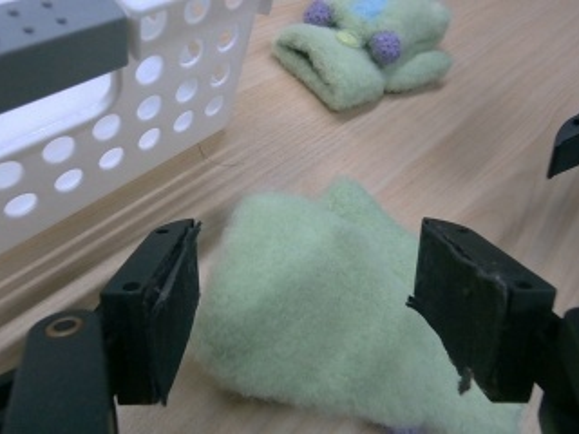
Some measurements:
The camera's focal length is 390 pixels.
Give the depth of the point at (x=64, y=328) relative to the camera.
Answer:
approx. 6.3 cm
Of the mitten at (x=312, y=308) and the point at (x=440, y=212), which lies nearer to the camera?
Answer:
the mitten at (x=312, y=308)
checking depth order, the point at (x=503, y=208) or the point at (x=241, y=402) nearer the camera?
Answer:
the point at (x=241, y=402)
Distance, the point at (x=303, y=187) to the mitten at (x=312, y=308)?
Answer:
approx. 6.7 cm
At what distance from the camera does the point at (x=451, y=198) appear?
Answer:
approx. 19.2 cm
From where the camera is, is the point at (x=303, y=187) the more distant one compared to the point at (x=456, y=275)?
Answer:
yep
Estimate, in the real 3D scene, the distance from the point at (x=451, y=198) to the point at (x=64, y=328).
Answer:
approx. 17.5 cm
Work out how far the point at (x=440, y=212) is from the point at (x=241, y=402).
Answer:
approx. 12.2 cm
